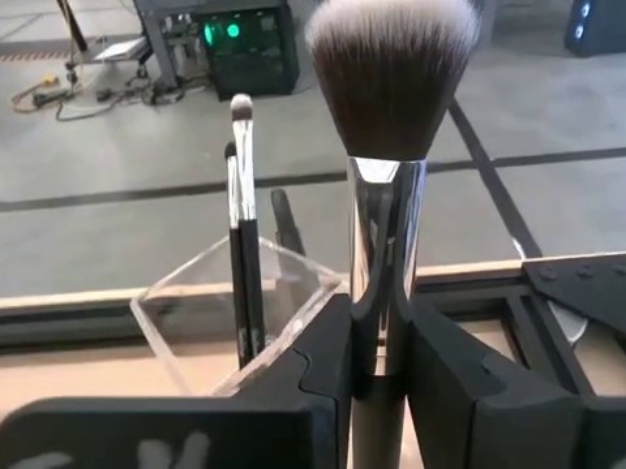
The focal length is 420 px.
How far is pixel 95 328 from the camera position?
24.2 cm

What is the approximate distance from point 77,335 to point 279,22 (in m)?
2.400

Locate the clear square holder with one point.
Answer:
(230,313)

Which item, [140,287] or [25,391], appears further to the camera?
[140,287]

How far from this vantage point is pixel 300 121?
7.445 feet

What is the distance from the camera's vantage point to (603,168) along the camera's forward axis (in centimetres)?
169.0

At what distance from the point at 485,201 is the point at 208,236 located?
1.079 m

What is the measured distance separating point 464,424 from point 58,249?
74.87 inches

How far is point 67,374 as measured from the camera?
0.773 feet

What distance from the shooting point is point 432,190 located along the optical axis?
1697 millimetres

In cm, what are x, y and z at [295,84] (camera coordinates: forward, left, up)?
(256.0, 10.3, 90.7)

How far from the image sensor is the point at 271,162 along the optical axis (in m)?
1.994

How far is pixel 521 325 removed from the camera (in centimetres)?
20.6

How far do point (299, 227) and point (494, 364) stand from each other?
1558 millimetres

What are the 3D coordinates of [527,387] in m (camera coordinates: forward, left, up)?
(0.060, -0.031, -0.022)

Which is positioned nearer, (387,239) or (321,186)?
(387,239)

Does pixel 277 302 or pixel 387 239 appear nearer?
pixel 387 239

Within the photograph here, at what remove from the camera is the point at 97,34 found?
3347 mm

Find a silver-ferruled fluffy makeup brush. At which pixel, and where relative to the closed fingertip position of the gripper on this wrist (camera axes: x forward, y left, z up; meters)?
(387, 130), offset (-0.034, 0.003, 0.037)
